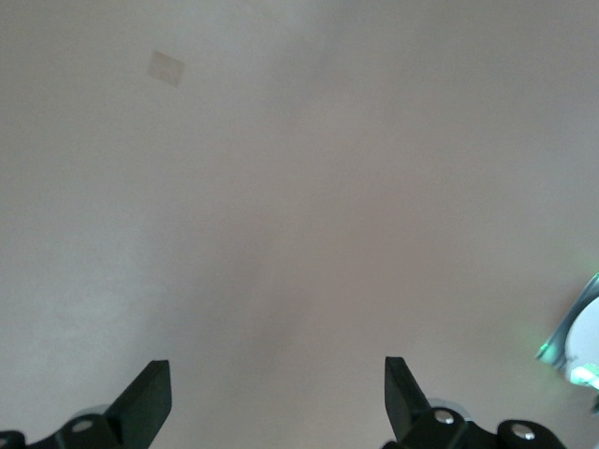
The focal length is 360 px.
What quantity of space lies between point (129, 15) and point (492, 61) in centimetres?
37.6

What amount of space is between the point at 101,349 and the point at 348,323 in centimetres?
28.5

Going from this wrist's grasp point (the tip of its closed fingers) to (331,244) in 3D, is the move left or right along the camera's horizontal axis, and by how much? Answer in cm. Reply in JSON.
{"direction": "right", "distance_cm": 4.4}

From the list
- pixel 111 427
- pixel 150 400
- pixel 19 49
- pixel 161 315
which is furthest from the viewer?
pixel 161 315

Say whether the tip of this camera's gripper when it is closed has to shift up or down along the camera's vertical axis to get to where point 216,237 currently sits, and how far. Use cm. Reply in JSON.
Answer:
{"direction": "up", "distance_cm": 5.3}

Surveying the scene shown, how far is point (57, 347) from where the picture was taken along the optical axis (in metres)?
0.382

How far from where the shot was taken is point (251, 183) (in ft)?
1.250

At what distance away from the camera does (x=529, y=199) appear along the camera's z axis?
1.533 feet

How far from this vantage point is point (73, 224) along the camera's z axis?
35.3cm

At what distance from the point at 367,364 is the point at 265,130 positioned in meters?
0.327

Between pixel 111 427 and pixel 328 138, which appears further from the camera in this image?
pixel 328 138

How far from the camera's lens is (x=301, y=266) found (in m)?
0.420

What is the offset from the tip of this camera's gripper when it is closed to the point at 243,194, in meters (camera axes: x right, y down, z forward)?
(-0.051, -0.099, 0.218)

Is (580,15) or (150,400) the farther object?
(580,15)

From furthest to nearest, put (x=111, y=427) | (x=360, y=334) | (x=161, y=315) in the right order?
(x=360, y=334), (x=161, y=315), (x=111, y=427)

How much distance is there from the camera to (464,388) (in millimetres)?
535

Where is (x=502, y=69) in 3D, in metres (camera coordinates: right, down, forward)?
(0.227, -0.181, 0.409)

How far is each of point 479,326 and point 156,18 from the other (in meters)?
0.535

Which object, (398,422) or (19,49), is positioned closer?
(398,422)

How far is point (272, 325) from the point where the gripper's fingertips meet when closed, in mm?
275

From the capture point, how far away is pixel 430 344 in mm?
496

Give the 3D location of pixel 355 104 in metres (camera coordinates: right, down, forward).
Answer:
(0.056, -0.131, 0.383)

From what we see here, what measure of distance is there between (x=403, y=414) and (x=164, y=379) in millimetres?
93

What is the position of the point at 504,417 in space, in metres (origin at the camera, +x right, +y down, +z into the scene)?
(0.323, 0.302, 0.574)

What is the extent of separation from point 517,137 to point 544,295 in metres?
0.241

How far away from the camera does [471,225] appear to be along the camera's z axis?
458 mm

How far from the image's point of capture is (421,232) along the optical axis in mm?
444
